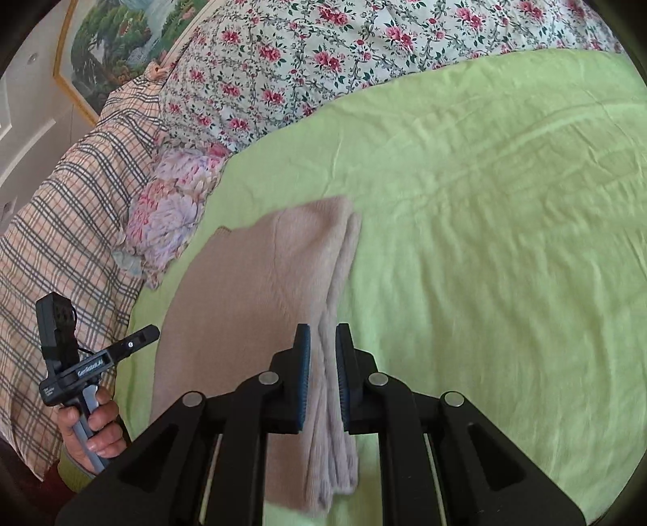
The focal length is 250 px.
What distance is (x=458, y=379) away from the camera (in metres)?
0.130

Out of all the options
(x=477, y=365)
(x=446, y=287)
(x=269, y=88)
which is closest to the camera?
(x=477, y=365)

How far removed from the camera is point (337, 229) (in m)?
0.225

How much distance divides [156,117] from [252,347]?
2.626ft

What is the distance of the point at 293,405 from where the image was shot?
0.072 metres

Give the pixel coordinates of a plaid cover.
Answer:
(61,251)

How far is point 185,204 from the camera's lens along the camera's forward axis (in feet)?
1.958

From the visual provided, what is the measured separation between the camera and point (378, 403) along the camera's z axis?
0.073m

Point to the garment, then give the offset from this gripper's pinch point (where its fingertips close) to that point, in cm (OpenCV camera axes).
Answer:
(258, 291), offset (-5.4, -1.7, 7.7)

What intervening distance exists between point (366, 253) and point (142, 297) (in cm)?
61.6

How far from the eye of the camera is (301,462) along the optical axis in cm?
12.3

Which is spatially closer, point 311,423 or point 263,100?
point 311,423

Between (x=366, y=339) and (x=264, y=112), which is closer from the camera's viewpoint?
(x=366, y=339)

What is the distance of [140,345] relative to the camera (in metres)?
0.209

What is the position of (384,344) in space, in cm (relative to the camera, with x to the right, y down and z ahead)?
(4.9, 6.0, 18.3)

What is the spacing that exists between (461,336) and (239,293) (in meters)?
0.185

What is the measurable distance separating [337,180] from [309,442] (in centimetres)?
32.0

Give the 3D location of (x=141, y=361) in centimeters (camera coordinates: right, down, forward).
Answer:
(-35.7, 18.6, 37.6)

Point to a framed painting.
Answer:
(117,44)

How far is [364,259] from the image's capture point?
0.241 metres
